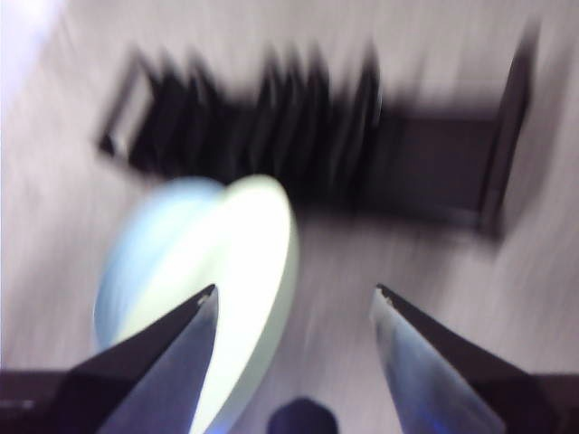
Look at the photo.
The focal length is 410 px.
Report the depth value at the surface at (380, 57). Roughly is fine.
roughly 0.41 meters

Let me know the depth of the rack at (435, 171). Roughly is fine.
roughly 0.34 meters

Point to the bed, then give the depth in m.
No bed in view, so I can't say.

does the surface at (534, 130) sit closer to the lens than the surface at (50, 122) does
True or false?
true

